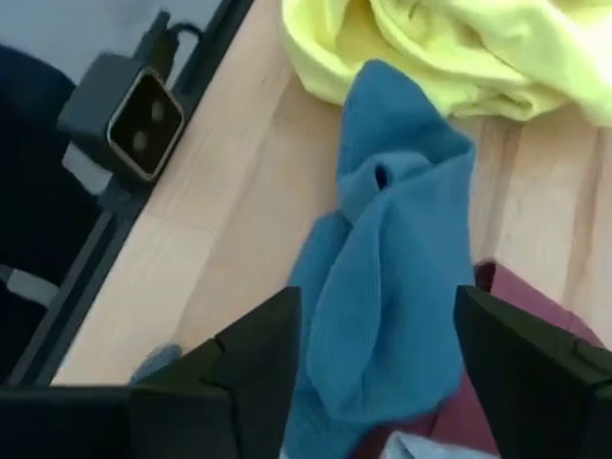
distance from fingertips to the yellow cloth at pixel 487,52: 149 mm.
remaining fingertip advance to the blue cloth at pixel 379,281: 44 mm.
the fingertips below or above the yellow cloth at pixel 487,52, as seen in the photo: Below.
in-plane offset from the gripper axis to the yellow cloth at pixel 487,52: Right: 61 mm, up: 67 mm.
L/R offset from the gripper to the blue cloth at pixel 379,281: Right: 5 mm.
